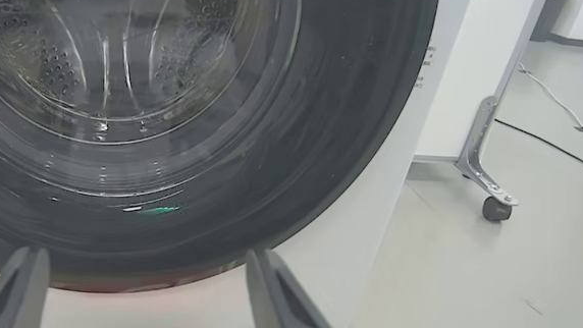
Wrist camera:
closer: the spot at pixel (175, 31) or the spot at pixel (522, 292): spot at pixel (175, 31)
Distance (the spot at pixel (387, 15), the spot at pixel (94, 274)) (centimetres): 32
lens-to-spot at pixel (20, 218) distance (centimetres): 38
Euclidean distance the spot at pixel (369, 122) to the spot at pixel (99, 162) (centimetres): 24
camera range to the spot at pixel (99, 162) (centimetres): 44
